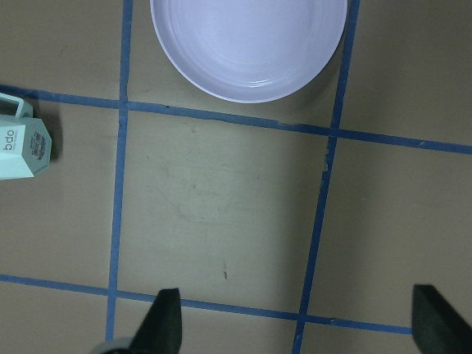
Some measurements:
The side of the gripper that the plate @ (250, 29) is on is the left.
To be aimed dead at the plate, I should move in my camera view up.
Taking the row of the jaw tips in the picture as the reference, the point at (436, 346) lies below it.
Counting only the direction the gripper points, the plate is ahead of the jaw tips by 27.1 centimeters.
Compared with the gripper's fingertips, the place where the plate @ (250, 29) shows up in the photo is higher.
